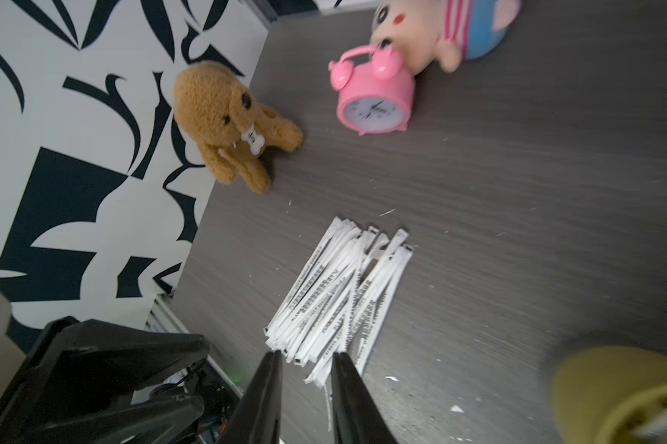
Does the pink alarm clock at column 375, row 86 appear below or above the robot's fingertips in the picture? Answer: above
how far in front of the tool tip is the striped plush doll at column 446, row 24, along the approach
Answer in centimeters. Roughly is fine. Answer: 32 cm
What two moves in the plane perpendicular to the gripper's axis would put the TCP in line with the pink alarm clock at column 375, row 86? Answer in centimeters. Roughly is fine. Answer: 8 cm to the right; 8 cm up
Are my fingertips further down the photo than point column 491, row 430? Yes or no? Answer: no
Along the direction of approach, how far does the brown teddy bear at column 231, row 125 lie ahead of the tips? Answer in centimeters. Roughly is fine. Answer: 34 cm
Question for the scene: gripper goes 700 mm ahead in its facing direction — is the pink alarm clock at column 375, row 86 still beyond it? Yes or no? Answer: no
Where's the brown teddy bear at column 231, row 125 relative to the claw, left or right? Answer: left
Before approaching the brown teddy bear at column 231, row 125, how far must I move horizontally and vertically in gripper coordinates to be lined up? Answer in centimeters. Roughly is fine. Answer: 12 cm to the left; 3 cm up
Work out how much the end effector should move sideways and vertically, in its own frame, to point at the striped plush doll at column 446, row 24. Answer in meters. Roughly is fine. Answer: 0.17 m to the right; 0.15 m up
